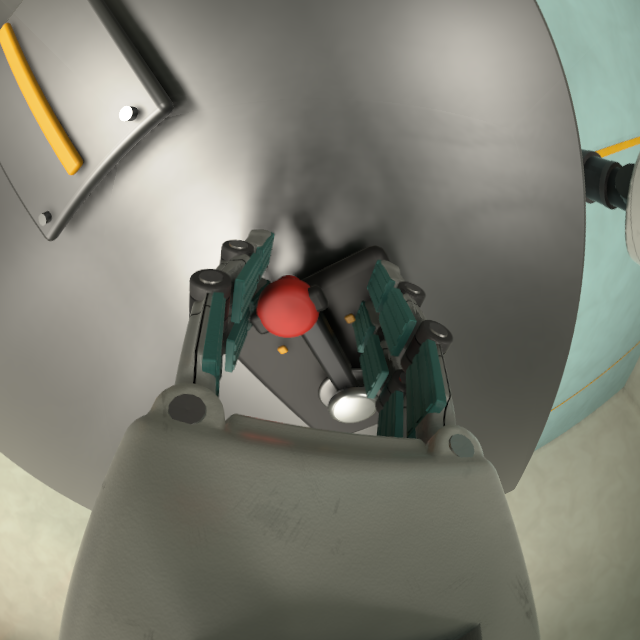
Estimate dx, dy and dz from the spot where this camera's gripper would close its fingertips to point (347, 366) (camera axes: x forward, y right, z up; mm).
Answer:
(31, 20, -41)

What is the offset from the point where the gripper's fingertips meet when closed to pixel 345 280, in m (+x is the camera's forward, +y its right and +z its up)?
(0.013, 0.017, 0.011)

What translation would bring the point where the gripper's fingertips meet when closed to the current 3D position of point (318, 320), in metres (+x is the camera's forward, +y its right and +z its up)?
(0.005, 0.001, -0.012)

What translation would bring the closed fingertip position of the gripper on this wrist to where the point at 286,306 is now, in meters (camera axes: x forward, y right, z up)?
(-0.029, -0.012, -0.006)

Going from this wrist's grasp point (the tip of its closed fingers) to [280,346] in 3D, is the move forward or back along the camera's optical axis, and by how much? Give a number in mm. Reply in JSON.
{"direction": "forward", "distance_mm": 35}

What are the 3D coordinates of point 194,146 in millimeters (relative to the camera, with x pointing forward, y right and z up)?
(127, -70, 97)

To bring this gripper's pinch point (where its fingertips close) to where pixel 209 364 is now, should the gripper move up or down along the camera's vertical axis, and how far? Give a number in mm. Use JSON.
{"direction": "down", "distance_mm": 22}

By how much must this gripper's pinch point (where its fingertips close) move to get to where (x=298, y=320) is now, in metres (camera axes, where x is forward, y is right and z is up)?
(-0.024, -0.008, -0.012)

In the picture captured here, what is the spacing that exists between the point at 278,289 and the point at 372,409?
11.6 centimetres

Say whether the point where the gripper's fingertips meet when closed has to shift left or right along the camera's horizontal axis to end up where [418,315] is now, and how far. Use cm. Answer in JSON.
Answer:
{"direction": "right", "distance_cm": 4.3}

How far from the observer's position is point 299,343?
186 millimetres

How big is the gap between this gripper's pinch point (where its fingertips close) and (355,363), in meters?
0.074

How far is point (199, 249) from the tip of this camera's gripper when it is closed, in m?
0.083

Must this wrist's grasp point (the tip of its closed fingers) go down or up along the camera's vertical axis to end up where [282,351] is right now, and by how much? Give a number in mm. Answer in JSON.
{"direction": "down", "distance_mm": 32}

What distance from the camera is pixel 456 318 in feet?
0.709

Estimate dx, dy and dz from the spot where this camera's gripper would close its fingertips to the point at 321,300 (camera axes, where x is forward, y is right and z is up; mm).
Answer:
(-27, 3, -3)

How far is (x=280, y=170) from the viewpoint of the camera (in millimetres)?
142

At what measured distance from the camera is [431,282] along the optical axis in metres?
0.194
